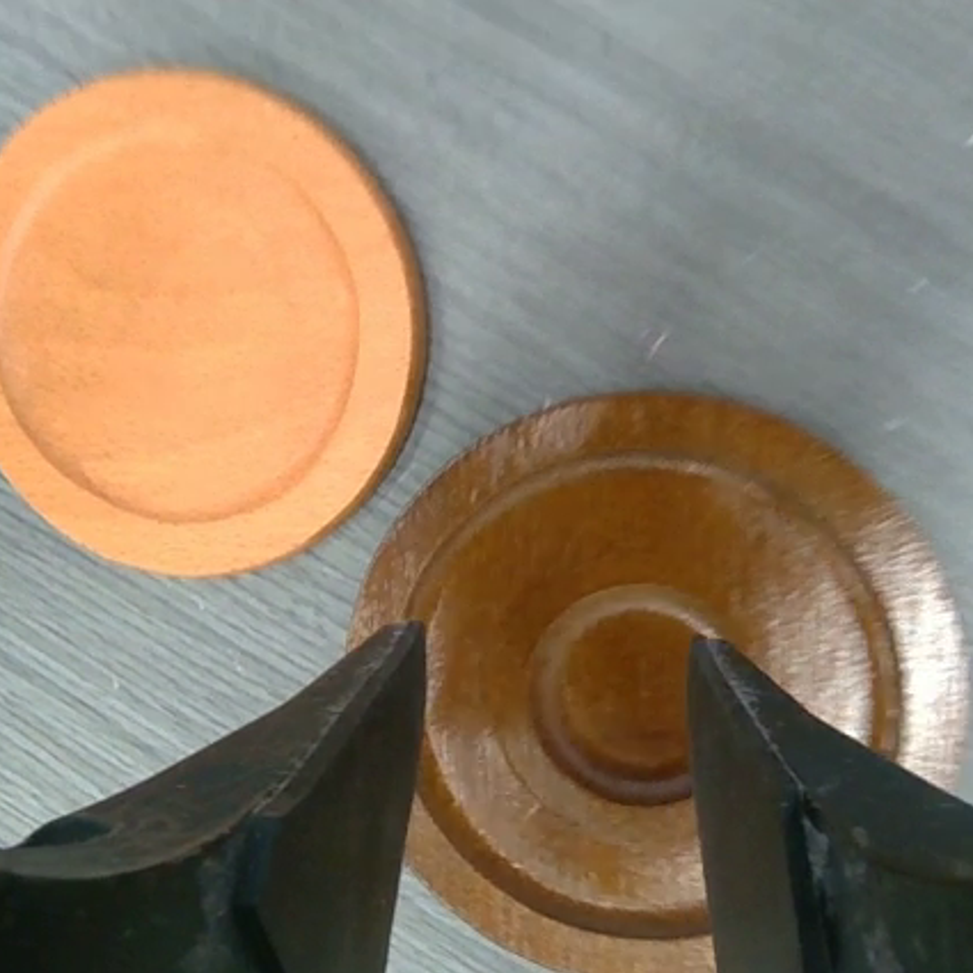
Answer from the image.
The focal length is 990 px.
> How wide must the gripper open to fit around the orange coaster located at x=186, y=307, in centimeters?
It's about 9.0 centimeters across.
> Depth estimate for the orange coaster located at x=186, y=307, please. [centimeters]
Depth: 17.8 centimeters.
